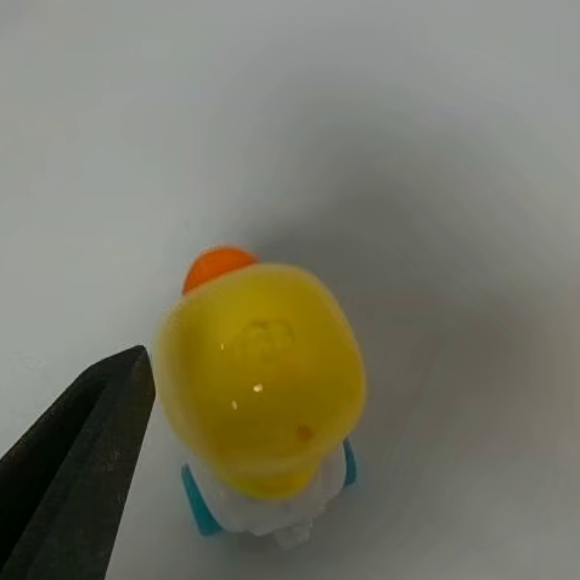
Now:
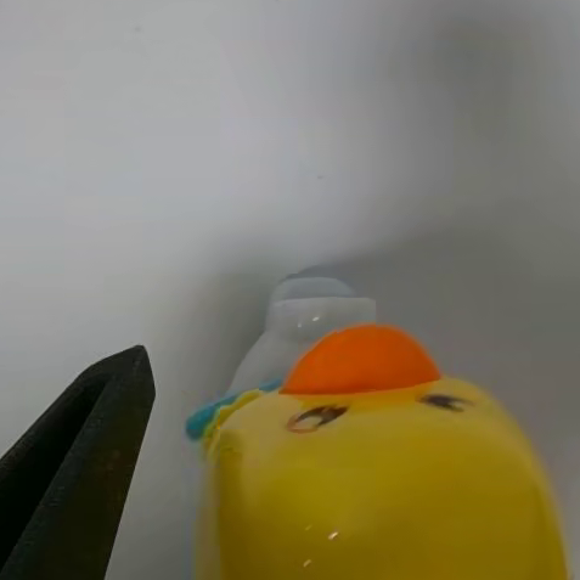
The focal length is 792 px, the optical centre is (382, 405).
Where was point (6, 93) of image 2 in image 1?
out of view
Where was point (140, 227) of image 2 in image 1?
[77, 290]
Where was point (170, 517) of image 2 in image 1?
[150, 472]
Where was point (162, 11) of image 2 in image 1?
[53, 152]
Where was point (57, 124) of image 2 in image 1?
[4, 240]
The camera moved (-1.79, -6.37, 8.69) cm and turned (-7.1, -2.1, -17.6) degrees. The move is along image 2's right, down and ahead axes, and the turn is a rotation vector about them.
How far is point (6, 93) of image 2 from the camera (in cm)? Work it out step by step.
Same point in image 1: out of view, so can't triangulate
Depth by eye ≈ 19.2 cm
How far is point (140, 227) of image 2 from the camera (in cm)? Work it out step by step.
Same point in image 1: (77, 290)
Lens distortion: small
With the camera's turn undone = (77, 290) rotated by (7.1, 2.1, 17.6) degrees = (165, 106)
Parallax in y = 106 − 227 = -121 px
Pixels from centre = 106 − 405 = -299 px
Depth = (focal length × move down − pixels from centre × move ahead) ÷ parallax = (792 × (-6.37) − (-299) × 8.69) ÷ (-121) = (-5045.04 − (-2598.31)) ÷ (-121) = -2446.73 ÷ (-121) = 20.2 cm
